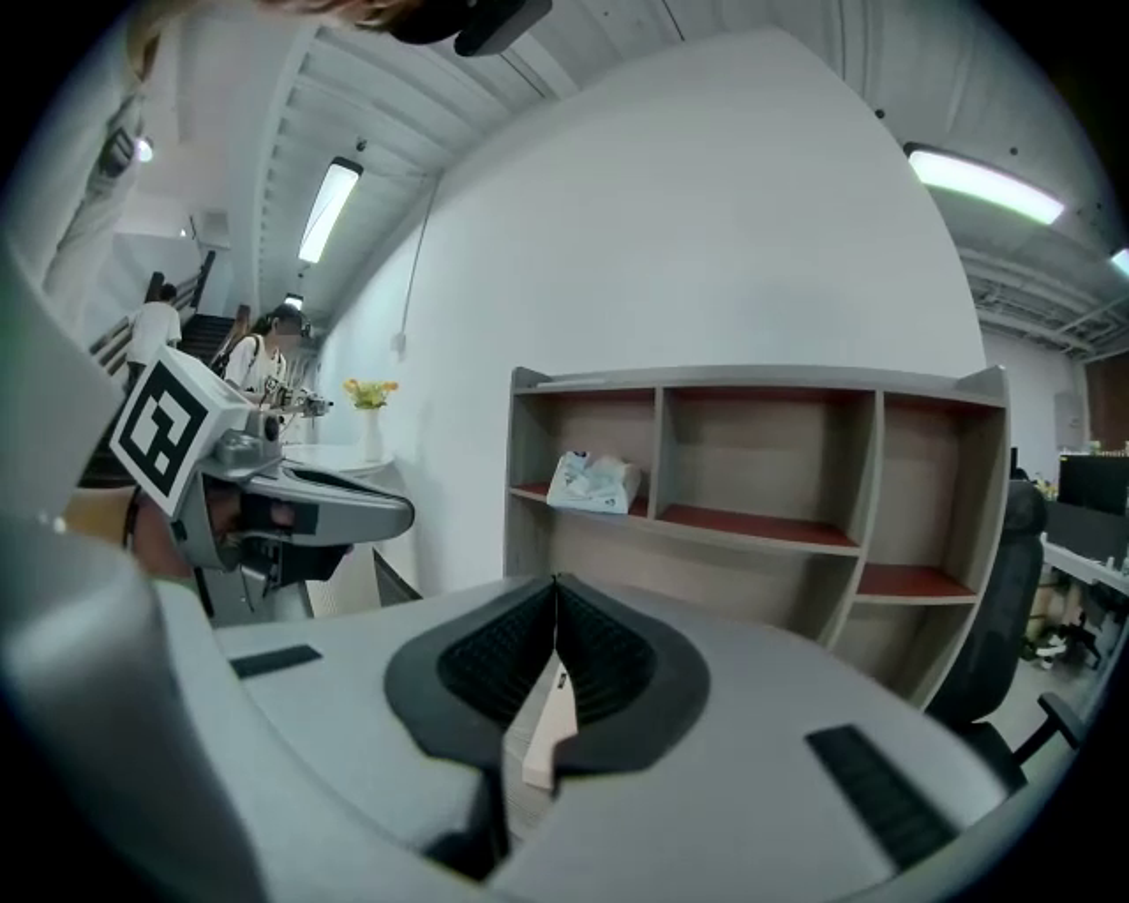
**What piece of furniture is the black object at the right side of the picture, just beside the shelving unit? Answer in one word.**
Chair

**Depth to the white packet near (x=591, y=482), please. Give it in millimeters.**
454 mm.

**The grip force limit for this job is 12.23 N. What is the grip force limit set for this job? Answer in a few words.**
12.23 N

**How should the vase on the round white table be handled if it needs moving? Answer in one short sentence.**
Grip it gently around its body and keep it upright so the flowers don't tip out.

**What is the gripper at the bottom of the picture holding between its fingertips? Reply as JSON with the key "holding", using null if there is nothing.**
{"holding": null}

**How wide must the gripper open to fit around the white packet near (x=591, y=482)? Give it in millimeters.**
143 mm.

